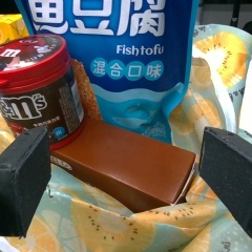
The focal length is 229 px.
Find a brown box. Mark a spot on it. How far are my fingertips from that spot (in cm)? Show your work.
Where the fingertips would meet: pixel (122, 139), depth ≈ 11.2 cm
Brown box: pixel (129, 162), depth ≈ 16.9 cm
Forward = object depth - fingertip depth = 16.9 - 11.2 = 5.7 cm
Right of the fingertips ≈ 1.0 cm
Down from the fingertips ≈ 2.0 cm
Distance = √(forward² + right² + down²) = √(5.7² + 1.0² + 2.0²) = 6.1 cm
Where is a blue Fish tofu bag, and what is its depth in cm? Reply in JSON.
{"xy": [113, 47], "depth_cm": 17.6}
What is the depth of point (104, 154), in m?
0.177
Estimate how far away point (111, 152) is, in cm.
17.8
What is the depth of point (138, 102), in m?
0.195
